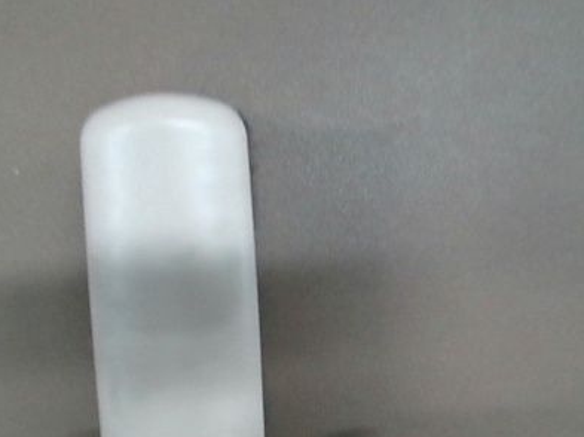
farther-by pixel (92,75) vs pixel (125,354) - 4 cm
distance from camera to pixel (578,64) - 17 cm
pixel (476,406) camera distance - 18 cm
3D dist pixel (92,75) to pixel (125,354) - 9 cm
